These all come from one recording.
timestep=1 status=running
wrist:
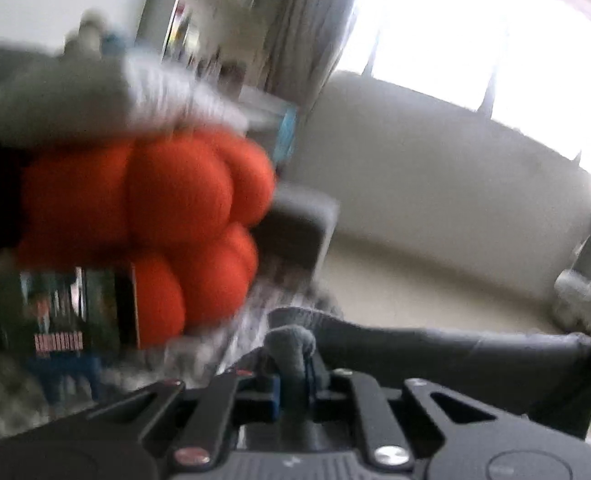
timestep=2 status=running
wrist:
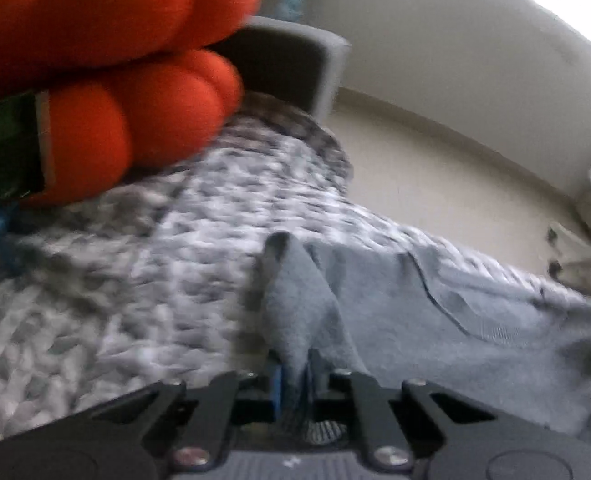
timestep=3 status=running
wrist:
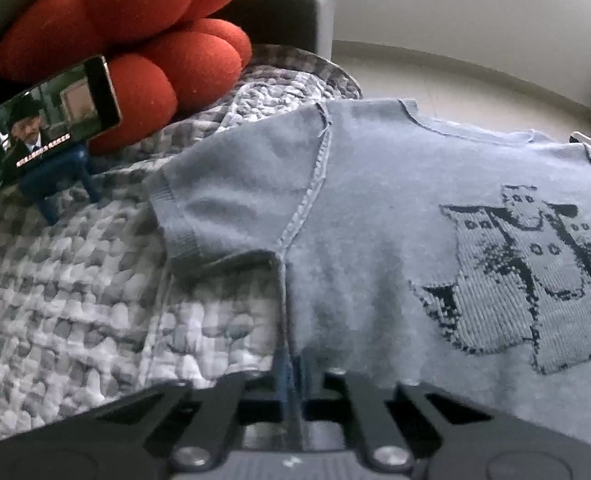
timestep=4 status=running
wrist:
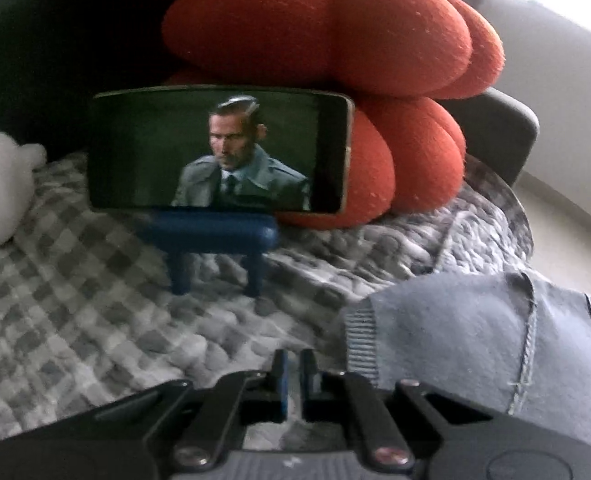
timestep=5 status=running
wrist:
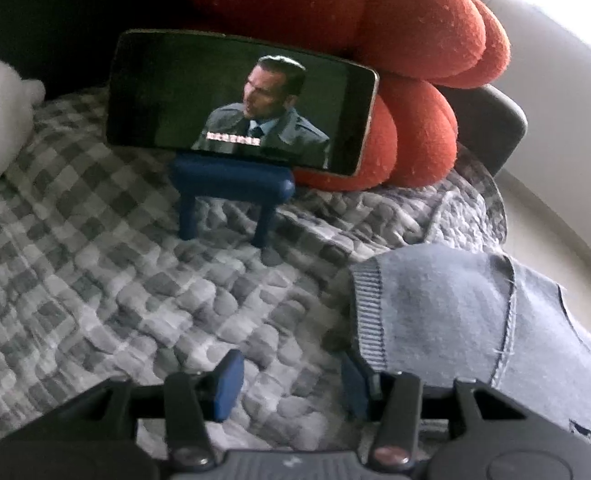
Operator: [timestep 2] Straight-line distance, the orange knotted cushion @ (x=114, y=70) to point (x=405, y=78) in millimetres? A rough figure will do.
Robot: 1831
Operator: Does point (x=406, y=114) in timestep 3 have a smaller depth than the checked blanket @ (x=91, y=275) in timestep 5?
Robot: no
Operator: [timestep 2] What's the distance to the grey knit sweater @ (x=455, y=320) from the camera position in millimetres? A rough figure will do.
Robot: 236
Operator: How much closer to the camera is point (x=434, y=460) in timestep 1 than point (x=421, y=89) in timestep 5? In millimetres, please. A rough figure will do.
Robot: 275
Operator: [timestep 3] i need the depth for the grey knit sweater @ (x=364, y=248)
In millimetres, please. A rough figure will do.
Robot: 214
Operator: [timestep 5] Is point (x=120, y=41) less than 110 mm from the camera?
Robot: no
